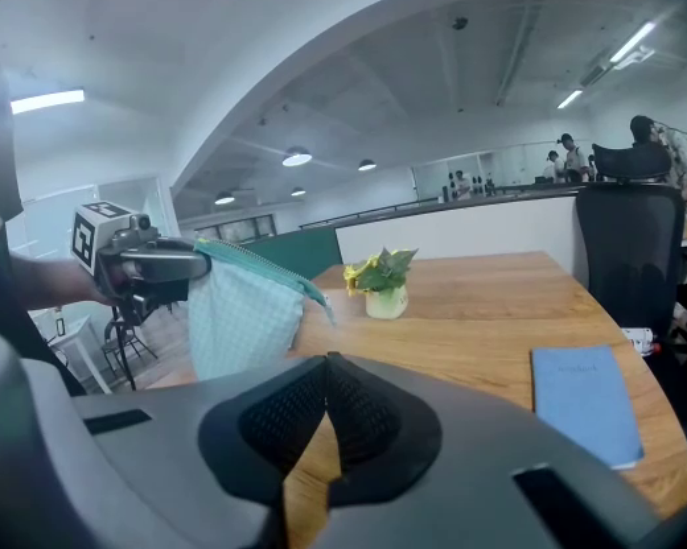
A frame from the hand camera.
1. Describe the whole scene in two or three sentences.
A gripper's dark jaws point toward a wooden table holding a small pot with green leaves and a yellow flower, along with a blue notebook. On the left, another gripper holds up a light blue checked pouch with a green zipper edge. Behind the table is a large room with ceiling lights, a black office chair and several people in the background.
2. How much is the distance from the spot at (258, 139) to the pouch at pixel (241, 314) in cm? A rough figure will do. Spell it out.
four hundred two centimetres
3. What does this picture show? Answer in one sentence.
It shows a gripper's view of a wooden table in an office-like room, with a second gripper on the left holding a pale blue pouch.
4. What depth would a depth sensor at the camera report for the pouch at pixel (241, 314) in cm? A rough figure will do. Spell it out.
nineteen centimetres
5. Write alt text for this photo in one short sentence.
A gripper holds a light blue zip pouch beside a wooden table with a small potted plant and a blue notebook.
